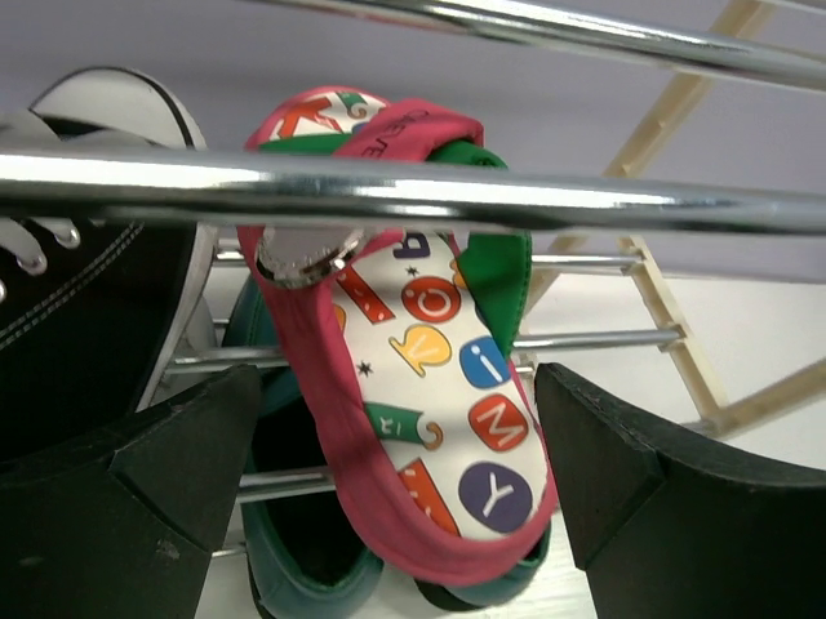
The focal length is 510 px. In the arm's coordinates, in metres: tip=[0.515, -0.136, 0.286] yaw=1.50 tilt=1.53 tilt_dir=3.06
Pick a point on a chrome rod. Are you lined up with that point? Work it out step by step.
Chrome rod: at (136, 183)
Going straight down, the gripper lands at: (373, 424)
Gap right in the picture ≈ -0.050 m
Gap up in the picture ≈ -0.026 m, ignoring height (the point only appears above the landing spot because of the viewpoint)
Picture right, in the arm's axes = (cos(yaw), sin(yaw)) = (cos(1.50), sin(1.50)) = (0.071, 0.997)
Picture up, in the arm's axes = (-sin(yaw), cos(yaw)) = (-0.997, 0.071)
Move = gap right · picture right + gap up · picture up = -0.050 · (0.071, 0.997) + (-0.026) · (-0.997, 0.071) = (0.022, -0.052) m
Target = tip + move = (0.515, -0.136) + (0.022, -0.052) = (0.537, -0.188) m
Length of the move = √(0.022² + (-0.052)²) = 0.056 m
Lined up (within 0.02 m)? 0.056 ≥ 0.02, so no
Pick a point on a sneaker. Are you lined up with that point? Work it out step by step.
Sneaker: at (98, 297)
Going straight down, the gripper lands at: (373, 424)
Gap right in the picture ≈ -0.100 m
Gap up in the picture ≈ 0.033 m
Picture right, in the arm's axes = (cos(yaw), sin(yaw)) = (cos(1.50), sin(1.50)) = (0.071, 0.997)
Picture up, in the arm's axes = (-sin(yaw), cos(yaw)) = (-0.997, 0.071)
Move = gap right · picture right + gap up · picture up = -0.100 · (0.071, 0.997) + 0.033 · (-0.997, 0.071) = (-0.040, -0.097) m
Target = tip + move = (0.515, -0.136) + (-0.040, -0.097) = (0.475, -0.233) m
Length of the move = √((-0.040)² + (-0.097)²) = 0.105 m
Lined up (within 0.02 m)? 0.105 ≥ 0.02, so no
